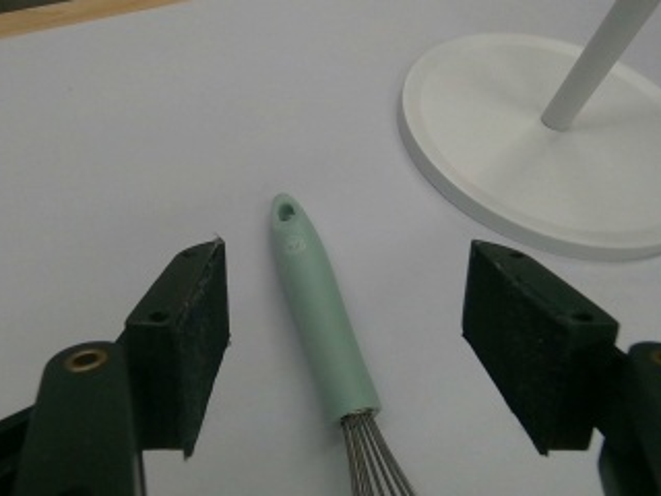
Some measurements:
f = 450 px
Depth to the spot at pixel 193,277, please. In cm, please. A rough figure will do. Around 8 cm.
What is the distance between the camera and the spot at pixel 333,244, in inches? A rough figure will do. Estimated at 10 in.
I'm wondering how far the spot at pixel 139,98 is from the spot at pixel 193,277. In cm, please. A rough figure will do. ~26 cm
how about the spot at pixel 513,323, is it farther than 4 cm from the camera yes
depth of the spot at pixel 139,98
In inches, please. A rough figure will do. Its depth is about 12 in.
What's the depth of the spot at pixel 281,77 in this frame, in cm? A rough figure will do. 32 cm.
